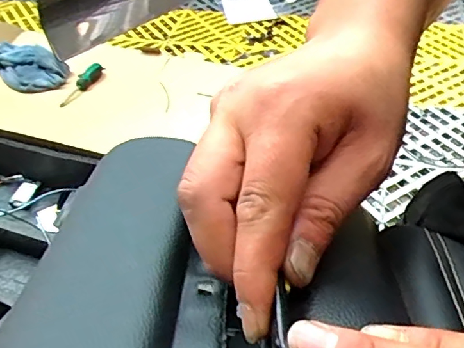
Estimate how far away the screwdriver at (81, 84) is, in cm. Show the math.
Edge pixels: (59, 106), (103, 67)
True size parallel to the image plane ≈ 13.9 cm
Size in the image = √((103 - 59)² + (106 - 67)²) = 59 px
Focal length ≈ 490 px
Distance = focal length · true size / size in the image = 490 · 13.9 / 59 = 115.4 cm
